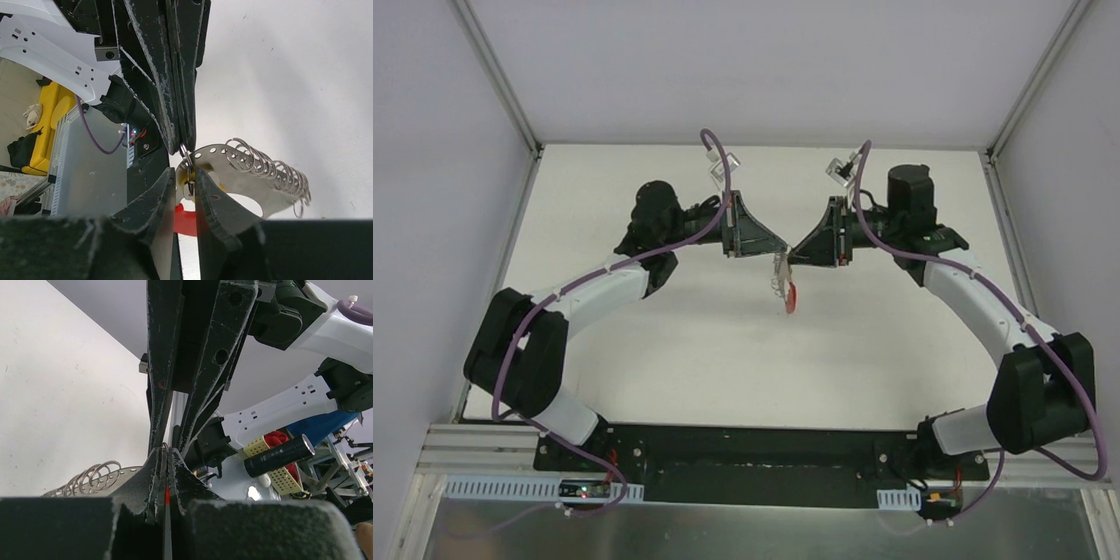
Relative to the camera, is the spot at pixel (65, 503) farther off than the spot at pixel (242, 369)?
no

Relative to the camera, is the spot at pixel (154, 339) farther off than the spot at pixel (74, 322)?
no

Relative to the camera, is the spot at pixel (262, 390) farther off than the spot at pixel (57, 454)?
yes

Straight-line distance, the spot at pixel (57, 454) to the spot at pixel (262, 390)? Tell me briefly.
About 65.7 centimetres, straight-line.

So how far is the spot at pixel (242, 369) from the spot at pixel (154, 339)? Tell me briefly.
roughly 66.5 centimetres

